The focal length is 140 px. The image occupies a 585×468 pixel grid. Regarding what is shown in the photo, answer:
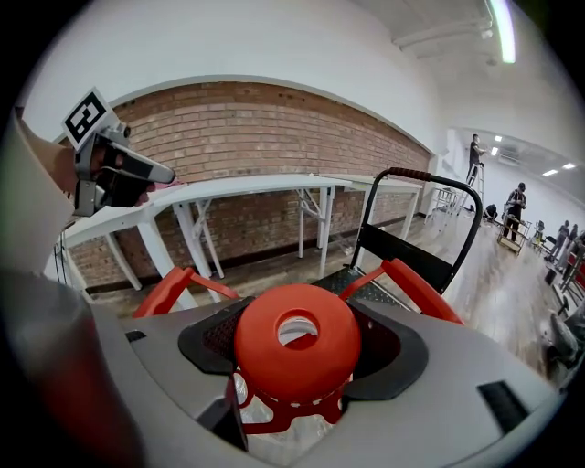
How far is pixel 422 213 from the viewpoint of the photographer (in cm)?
246.6

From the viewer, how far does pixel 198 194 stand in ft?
1.22

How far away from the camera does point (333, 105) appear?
944mm

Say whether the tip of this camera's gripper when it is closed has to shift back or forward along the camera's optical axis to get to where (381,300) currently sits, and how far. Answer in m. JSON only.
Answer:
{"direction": "forward", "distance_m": 0.539}

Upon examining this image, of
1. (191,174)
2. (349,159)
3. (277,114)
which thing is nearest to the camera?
(191,174)

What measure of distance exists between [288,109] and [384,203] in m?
1.71

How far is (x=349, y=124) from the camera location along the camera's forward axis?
3.555ft

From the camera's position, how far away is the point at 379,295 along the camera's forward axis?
675 mm

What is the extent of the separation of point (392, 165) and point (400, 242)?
1626 millimetres

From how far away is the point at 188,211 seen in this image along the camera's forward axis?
0.79 meters

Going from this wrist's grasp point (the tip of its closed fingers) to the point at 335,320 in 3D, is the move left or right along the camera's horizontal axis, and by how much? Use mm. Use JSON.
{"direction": "right", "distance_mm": 28}

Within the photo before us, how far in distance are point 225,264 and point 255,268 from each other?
277 millimetres

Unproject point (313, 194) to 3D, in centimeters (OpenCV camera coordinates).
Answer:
(14.2, -34.4, 123.1)

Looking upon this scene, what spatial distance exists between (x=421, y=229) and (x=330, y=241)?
1.82 m

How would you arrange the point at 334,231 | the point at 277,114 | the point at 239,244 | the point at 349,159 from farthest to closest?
the point at 334,231, the point at 349,159, the point at 239,244, the point at 277,114

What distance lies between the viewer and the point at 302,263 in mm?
1233

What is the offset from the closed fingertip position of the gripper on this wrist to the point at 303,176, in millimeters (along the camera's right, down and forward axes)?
(34, -379, 677)

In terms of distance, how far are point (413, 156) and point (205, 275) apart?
3030 millimetres

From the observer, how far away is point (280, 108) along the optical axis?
0.81 m

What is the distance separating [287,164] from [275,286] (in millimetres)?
947

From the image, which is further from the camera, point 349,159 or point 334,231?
point 334,231

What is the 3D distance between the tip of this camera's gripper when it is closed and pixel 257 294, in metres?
0.94

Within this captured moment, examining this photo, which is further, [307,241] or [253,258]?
[307,241]

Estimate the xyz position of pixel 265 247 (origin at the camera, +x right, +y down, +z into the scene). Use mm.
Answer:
(-301, 141, 1236)

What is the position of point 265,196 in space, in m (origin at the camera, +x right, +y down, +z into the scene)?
(-0.259, -0.282, 1.048)

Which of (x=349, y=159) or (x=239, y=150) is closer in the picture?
(x=239, y=150)

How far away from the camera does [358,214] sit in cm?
161.7
